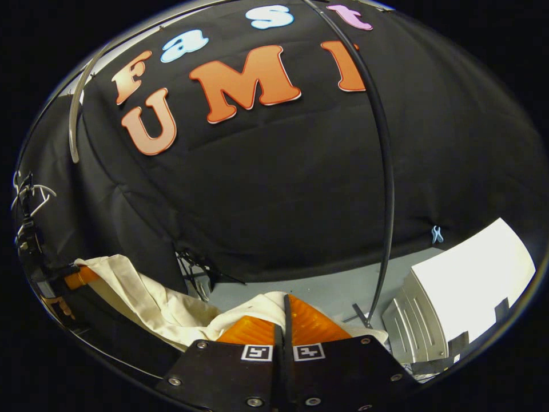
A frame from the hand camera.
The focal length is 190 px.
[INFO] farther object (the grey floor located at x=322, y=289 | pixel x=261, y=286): pixel x=261, y=286
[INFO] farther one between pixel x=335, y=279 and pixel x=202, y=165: pixel x=335, y=279
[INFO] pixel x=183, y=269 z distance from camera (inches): 45.6
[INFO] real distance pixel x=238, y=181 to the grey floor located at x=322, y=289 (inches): 35.2
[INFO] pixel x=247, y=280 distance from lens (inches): 47.0
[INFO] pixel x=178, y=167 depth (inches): 28.6
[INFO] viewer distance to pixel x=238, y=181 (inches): 30.2
